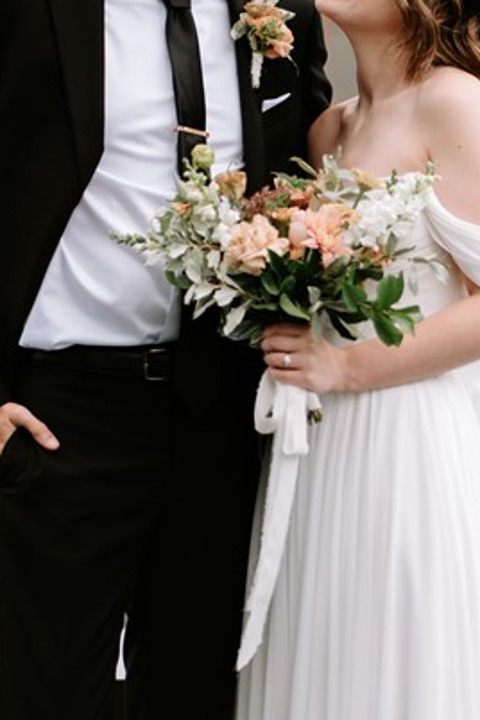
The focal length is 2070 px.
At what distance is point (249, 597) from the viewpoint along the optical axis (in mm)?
3045

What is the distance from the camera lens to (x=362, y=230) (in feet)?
9.09

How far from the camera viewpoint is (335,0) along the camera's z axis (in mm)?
2988

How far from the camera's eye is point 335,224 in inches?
107

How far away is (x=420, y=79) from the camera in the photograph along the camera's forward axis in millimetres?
3009

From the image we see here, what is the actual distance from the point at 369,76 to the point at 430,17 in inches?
6.3

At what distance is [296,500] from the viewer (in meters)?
3.05

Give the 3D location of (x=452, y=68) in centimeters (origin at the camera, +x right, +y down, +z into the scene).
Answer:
(31, -42, 298)

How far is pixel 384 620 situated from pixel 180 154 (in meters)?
0.73

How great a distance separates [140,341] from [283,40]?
1.58ft

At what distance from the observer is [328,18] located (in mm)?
3039

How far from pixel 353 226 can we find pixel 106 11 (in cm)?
53

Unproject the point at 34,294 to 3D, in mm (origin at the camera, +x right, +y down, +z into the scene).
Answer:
(-293, -94, 2980)

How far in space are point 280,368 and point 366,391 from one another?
143 millimetres

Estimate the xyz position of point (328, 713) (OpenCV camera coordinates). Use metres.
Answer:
(0.13, 0.51, 2.99)

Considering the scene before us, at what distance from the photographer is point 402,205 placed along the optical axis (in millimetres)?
2786

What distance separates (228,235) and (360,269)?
192mm

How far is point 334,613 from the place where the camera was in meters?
2.99
